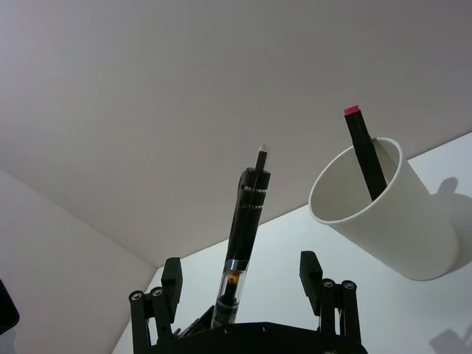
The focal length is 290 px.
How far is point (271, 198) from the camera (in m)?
0.494
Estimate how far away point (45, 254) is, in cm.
66.1
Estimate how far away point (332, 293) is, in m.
0.142
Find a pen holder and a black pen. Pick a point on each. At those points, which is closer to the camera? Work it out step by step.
Pen holder: at (400, 228), depth: about 21.1 cm
Black pen: at (253, 184), depth: about 14.0 cm
Compare the depths: 14.0 < 21.1
Closer: black pen
